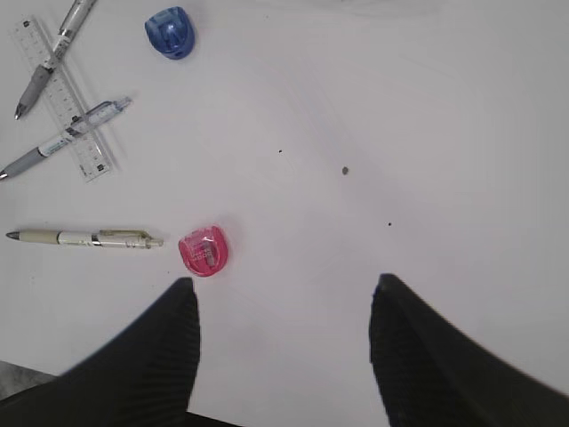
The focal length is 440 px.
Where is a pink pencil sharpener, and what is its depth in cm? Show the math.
Location: (204, 251)
Endpoints: (196, 230), (214, 274)
Span in the image = sqrt((214 - 196)**2 + (274 - 230)**2) = 48 px
Real span ~ 4.1 cm
Distance from the camera = focal length * real span / span in the image = 440 * 4.1 / 48 = 37.6 cm
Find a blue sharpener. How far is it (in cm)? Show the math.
Location: (171, 33)
Endpoints: (152, 44), (190, 25)
Span in the image = sqrt((190 - 152)**2 + (44 - 25)**2) = 42 px
Real span ~ 3.7 cm
Distance from the camera = focal length * real span / span in the image = 440 * 3.7 / 42 = 38.8 cm
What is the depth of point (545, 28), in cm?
35.0
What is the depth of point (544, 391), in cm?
6.8
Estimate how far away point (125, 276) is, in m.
0.40
